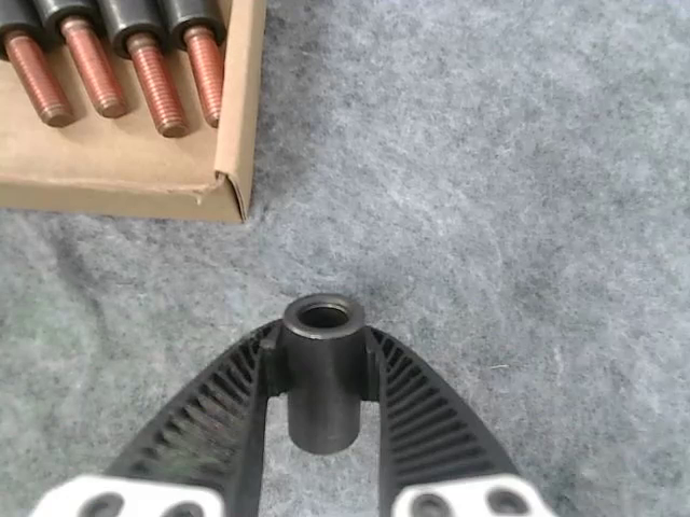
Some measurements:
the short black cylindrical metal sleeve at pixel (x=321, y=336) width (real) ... 1.9cm
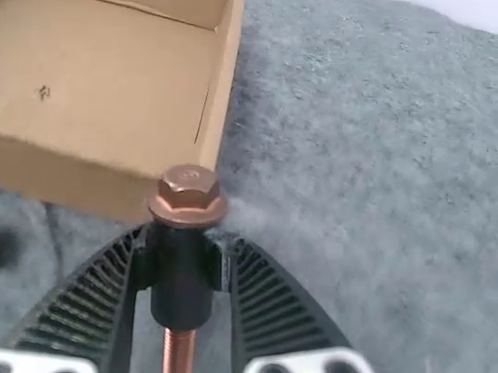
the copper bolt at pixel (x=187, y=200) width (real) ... 2.0cm
